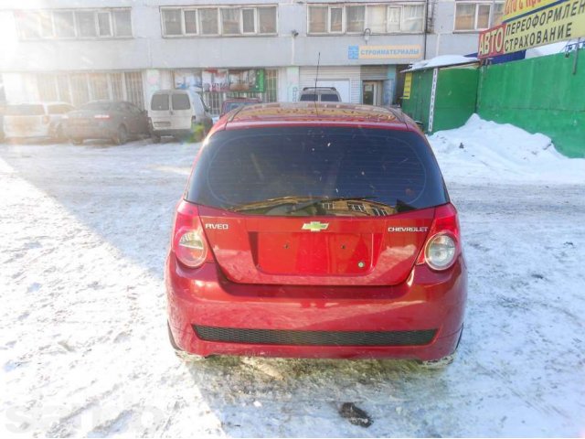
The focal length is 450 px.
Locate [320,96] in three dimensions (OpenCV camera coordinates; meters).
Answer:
(1.04, -4.59, 16.91)

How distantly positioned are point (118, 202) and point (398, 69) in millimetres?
22638

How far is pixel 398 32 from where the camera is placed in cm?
2558

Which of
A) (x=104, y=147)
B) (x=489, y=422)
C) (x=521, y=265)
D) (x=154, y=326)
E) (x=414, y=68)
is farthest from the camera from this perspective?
(x=414, y=68)

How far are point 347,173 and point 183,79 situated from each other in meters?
25.9

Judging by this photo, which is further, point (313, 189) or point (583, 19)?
point (583, 19)

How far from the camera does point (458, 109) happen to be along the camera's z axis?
15.7 metres

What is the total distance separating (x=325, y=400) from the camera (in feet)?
9.04

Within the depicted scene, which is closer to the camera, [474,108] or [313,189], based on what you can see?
[313,189]

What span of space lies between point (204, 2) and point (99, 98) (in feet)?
27.6

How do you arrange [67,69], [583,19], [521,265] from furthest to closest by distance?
[67,69] → [583,19] → [521,265]

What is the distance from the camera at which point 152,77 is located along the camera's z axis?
26.2 m

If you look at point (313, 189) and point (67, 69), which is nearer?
point (313, 189)

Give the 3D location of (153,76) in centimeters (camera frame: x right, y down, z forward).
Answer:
(-807, -828, 2622)

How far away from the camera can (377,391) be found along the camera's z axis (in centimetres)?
284

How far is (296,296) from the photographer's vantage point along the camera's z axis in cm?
256

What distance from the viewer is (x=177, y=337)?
2771 millimetres

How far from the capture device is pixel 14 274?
4.46 metres

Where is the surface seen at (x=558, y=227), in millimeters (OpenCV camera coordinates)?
(3502, 102, 5973)

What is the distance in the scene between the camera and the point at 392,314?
2.55m

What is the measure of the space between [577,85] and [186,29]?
69.5 feet

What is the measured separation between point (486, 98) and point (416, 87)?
158 inches

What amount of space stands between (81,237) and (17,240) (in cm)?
71
